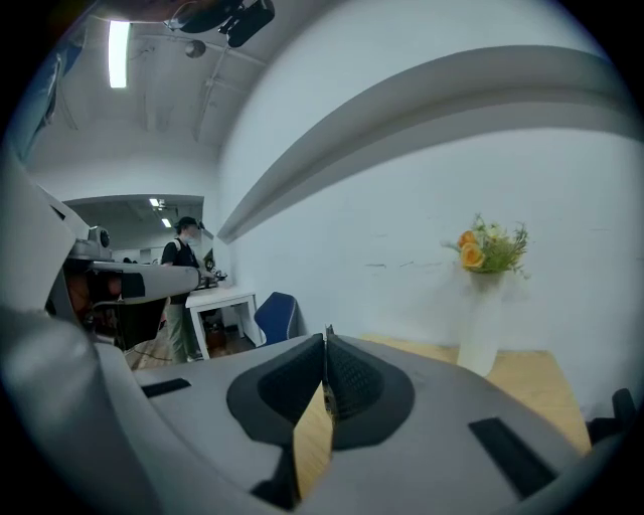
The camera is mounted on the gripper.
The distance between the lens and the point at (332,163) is 0.622 m.
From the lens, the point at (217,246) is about 2.228 m away.
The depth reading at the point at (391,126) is 0.418 m.
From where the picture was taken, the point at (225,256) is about 2.282 m away.
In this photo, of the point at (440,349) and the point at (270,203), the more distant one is the point at (270,203).
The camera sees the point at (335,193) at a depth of 0.623 m.
